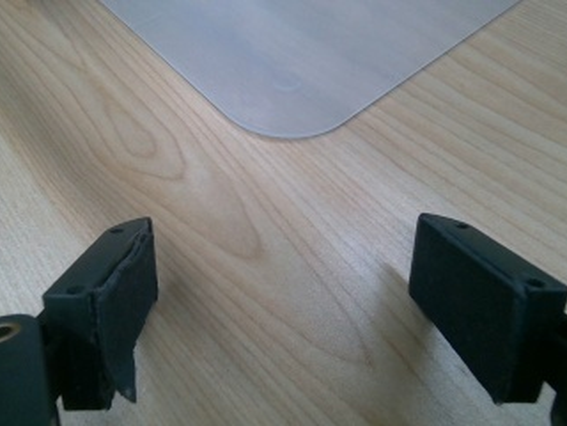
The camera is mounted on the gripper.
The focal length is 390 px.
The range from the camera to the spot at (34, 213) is 11 cm.
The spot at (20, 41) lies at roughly 15 cm from the camera.
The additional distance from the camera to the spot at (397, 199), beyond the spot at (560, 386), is 6 cm.
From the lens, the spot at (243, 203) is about 12 cm away.
